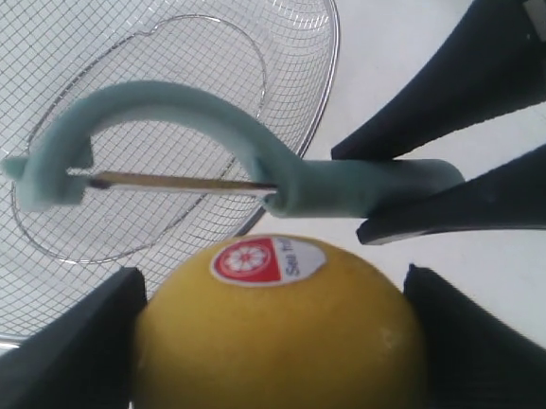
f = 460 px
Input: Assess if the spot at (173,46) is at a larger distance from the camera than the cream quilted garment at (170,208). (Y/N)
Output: The camera can't see the cream quilted garment from here.
Input: Depth reading at the spot at (370,202)? Report lengths in cm.
Output: Approximately 15.0 centimetres.
